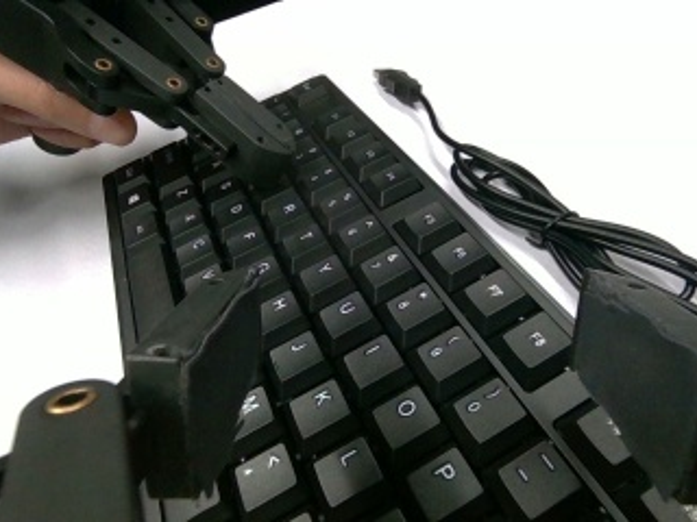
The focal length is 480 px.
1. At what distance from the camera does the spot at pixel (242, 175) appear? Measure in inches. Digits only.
7.7
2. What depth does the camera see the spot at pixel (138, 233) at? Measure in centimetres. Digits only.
20.3
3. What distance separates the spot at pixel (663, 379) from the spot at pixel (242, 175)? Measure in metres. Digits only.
0.165
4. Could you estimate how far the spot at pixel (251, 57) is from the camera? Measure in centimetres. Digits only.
33.4
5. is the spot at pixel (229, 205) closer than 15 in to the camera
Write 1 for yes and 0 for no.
1
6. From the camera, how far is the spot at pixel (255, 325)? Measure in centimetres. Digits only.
8.9
